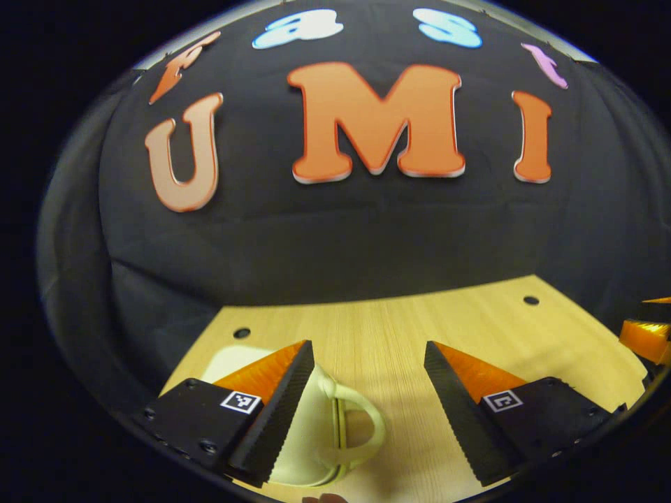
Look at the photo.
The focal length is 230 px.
<question>Where along the depth axis is the point at (306,272), counting from the camera? Give it in m. Return JSON.</question>
<answer>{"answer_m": 0.590}</answer>
<question>In this picture, how far from the camera is the wooden table @ (409,328)? Give it in m. Return JSON.</question>
<answer>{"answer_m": 0.502}</answer>
<question>For this photo, is the point at (344,312) or the point at (355,192) closer to the camera? Return JSON.</question>
<answer>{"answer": "point at (355,192)"}</answer>
